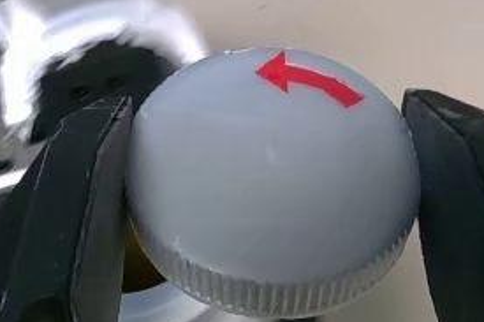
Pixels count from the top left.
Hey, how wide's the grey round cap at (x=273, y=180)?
Around 4.7 centimeters.

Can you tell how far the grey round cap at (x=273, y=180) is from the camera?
Around 10.8 centimeters.

